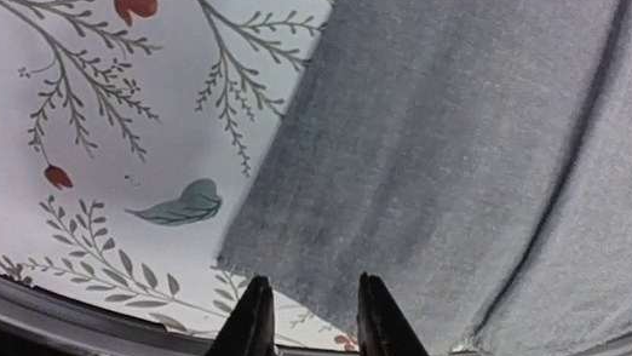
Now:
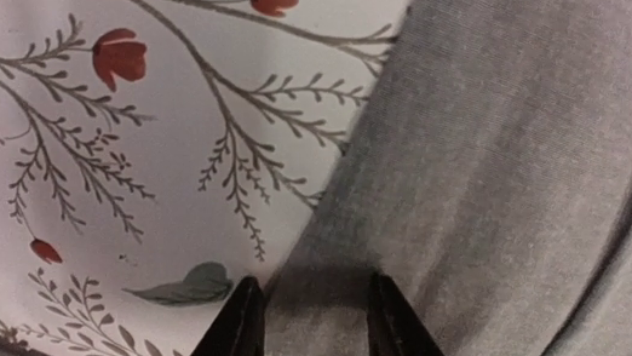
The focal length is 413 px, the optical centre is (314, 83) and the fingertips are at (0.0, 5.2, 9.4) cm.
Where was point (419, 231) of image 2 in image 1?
[368, 145]
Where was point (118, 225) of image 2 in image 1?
[125, 146]
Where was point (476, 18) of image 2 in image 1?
out of view
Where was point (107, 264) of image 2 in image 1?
[113, 185]
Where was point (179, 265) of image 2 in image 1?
[177, 183]
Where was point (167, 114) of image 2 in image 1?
[173, 44]
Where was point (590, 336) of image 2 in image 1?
[547, 271]
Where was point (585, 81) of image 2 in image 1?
[501, 18]
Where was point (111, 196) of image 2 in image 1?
[122, 119]
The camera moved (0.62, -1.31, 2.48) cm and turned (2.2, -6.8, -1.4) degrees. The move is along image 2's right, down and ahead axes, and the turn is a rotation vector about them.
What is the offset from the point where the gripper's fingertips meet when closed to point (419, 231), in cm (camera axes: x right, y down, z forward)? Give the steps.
In image 1: (368, 145)
Lens distortion: too large to triangulate
Depth by eye ~ 9.4 cm
Right of the camera ~ 2.5 cm
Down from the camera ~ 3.6 cm
Offset = (right, down, depth) - fingertips = (2.5, 3.6, 9.4) - (0.0, 5.2, 9.4) = (2.5, -1.6, 0.0) cm
If I closed now, would that point be between the fingertips? maybe
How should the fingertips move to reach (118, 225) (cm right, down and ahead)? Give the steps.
In image 1: (125, 146)
Lens distortion: too large to triangulate
Depth by eye ~ 8.4 cm
Right of the camera ~ -4.5 cm
Down from the camera ~ 3.3 cm
Offset = (right, down, depth) - fingertips = (-4.5, 3.3, 8.4) - (0.0, 5.2, 9.4) = (-4.5, -1.9, -1.0) cm
If I closed now, would that point be between the fingertips? no
